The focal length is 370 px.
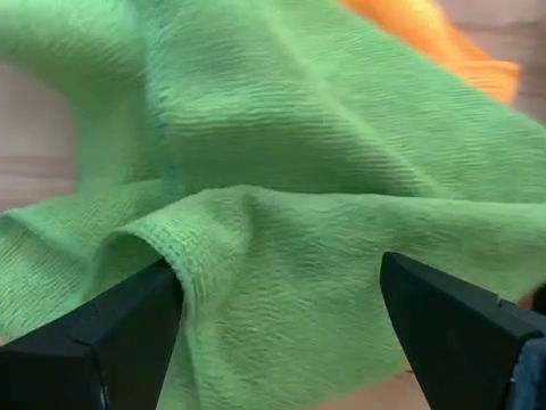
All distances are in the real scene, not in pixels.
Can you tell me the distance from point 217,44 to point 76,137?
84 mm

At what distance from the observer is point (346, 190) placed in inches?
4.99

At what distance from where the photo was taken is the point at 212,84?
0.11 m

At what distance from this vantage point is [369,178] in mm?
124

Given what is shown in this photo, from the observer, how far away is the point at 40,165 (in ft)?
0.50

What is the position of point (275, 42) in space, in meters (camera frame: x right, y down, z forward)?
(0.001, -0.048, 0.110)

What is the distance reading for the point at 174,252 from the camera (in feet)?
0.30

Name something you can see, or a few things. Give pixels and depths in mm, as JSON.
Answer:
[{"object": "green towel", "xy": [338, 171], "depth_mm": 122}]

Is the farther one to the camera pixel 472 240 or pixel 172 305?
pixel 472 240

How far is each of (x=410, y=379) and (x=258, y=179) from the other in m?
0.14

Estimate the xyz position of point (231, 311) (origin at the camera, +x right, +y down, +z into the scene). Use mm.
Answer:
(-13, 33, 115)

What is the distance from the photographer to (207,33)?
0.352 ft

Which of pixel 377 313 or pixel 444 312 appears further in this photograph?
pixel 377 313

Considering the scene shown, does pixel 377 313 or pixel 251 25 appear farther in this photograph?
pixel 377 313

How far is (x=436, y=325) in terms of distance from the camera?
8.2 cm

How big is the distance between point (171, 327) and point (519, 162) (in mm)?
142

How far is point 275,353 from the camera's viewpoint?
12.0 centimetres

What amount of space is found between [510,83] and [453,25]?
39mm
